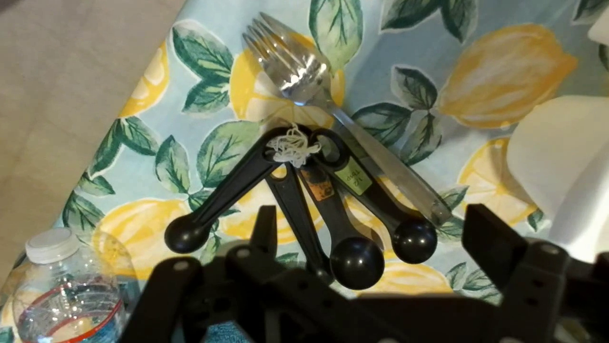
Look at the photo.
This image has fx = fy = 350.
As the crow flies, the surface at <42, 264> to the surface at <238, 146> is 149mm.
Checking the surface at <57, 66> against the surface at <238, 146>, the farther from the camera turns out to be the surface at <57, 66>.
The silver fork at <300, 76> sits 213mm from the camera.
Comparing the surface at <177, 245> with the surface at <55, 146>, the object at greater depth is the surface at <55, 146>.
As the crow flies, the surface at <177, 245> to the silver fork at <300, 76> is 157mm.
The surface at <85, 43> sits 895mm from the camera.
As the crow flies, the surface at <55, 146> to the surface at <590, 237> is 1202mm.
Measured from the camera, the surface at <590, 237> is 146mm away.
